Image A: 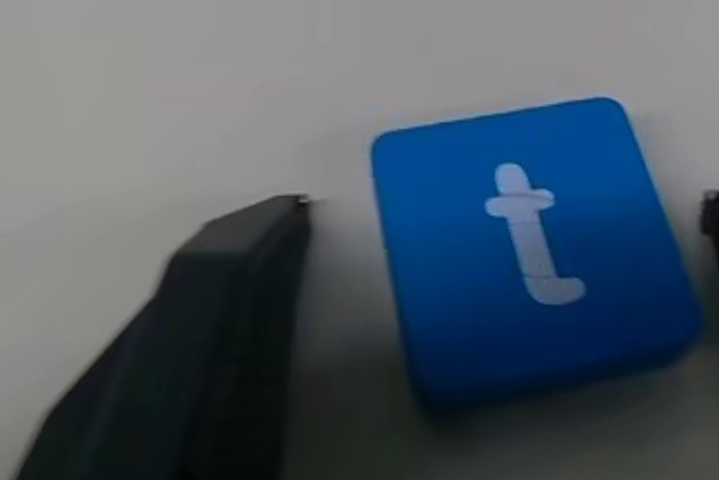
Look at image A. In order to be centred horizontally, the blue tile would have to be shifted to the left.
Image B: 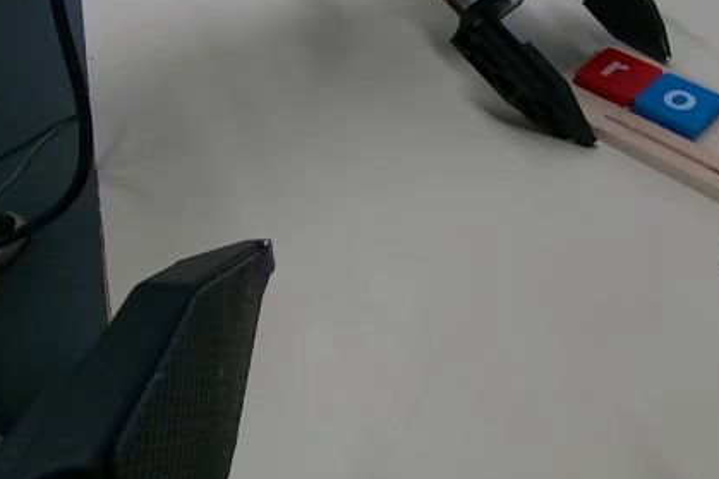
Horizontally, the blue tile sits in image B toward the right.
